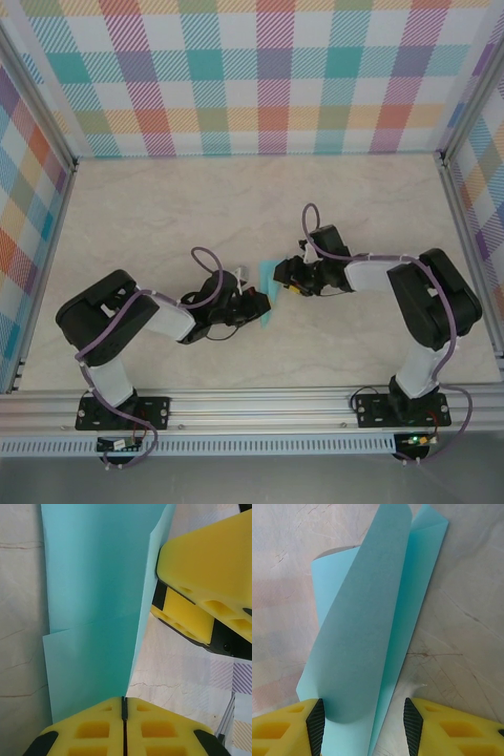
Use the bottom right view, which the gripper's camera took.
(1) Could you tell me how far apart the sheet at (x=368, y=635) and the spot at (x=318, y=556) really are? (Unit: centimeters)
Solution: 6.3 centimeters
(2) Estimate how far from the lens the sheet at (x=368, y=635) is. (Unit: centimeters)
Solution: 8.3 centimeters
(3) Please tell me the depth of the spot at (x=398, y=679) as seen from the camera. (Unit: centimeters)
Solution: 9.7 centimeters
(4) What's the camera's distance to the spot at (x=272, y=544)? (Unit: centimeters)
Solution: 15.0 centimeters
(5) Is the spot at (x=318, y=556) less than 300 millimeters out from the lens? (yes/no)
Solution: yes
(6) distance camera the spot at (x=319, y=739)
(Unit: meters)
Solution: 0.085 meters
